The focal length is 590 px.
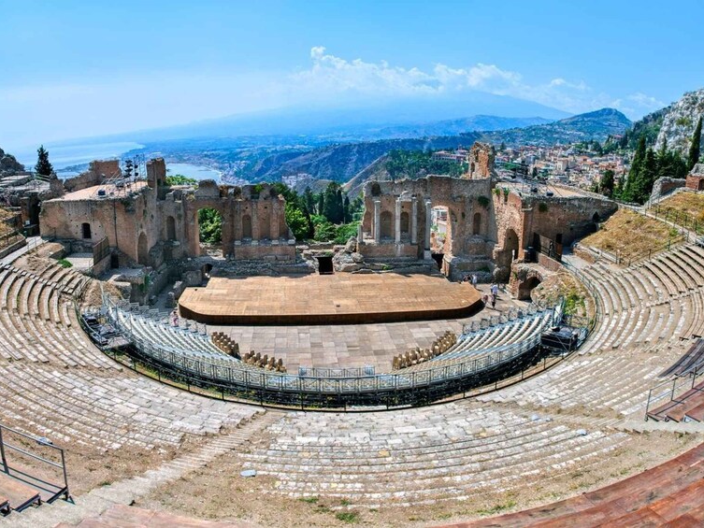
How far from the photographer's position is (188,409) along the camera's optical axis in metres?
18.0

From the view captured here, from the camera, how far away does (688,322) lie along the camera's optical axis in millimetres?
22505

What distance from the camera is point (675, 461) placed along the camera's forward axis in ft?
39.3

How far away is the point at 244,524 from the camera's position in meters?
10.6

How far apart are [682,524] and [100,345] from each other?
20042 mm

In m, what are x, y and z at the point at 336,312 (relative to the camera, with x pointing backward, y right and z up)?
(-31.38, -0.83, -2.57)

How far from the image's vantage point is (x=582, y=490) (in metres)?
11.6

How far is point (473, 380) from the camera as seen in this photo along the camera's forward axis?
861 inches

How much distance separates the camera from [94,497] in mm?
11239

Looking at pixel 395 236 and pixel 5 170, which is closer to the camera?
pixel 395 236

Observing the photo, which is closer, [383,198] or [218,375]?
[218,375]

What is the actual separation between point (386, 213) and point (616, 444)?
2917 centimetres

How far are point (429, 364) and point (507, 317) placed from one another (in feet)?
25.1

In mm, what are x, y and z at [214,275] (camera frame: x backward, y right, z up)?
(-38781, -8922, -732)

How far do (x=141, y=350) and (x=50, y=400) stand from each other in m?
6.70

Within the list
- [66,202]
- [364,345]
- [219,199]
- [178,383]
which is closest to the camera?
[178,383]

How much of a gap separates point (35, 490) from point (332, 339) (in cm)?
1907

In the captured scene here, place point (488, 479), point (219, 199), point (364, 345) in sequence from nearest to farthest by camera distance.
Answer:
point (488, 479)
point (364, 345)
point (219, 199)

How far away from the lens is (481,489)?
12331 mm

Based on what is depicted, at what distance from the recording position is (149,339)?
76.7 ft

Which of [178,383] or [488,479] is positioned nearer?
[488,479]

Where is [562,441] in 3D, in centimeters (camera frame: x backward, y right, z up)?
(-1466, 523, -441)

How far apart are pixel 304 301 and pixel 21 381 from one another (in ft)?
58.1
